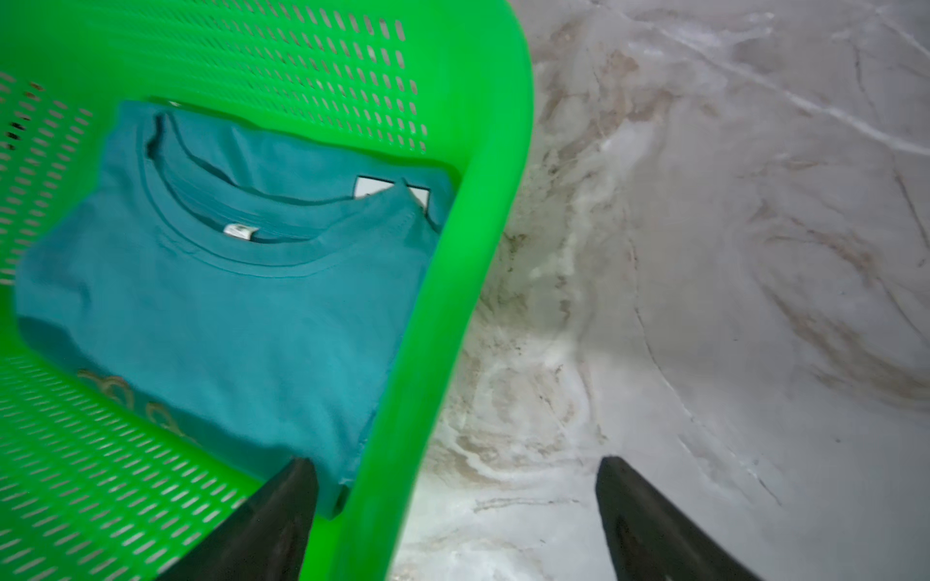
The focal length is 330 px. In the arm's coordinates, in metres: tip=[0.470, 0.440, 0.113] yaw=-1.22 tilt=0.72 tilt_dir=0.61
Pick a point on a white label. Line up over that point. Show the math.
White label: pixel (367, 187)
Where the gripper would land: (494, 426)
Offset right in the picture ≈ -0.070 m
Offset up in the picture ≈ 0.126 m
Picture right, in the arm's axes = (cos(yaw), sin(yaw)) = (cos(-1.22), sin(-1.22)) = (0.344, -0.939)
Picture up, in the arm's axes = (-sin(yaw), cos(yaw)) = (0.939, 0.344)
Move = offset right × picture right + offset up × picture up = -0.070 × (0.344, -0.939) + 0.126 × (0.939, 0.344) = (0.094, 0.109) m
Target = tip + move = (0.470, 0.440) + (0.094, 0.109) = (0.564, 0.549) m
Distance to move = √(0.094² + 0.109²) = 0.144 m
Lined up already (within 0.02 m)? 0.144 ≥ 0.02, so no
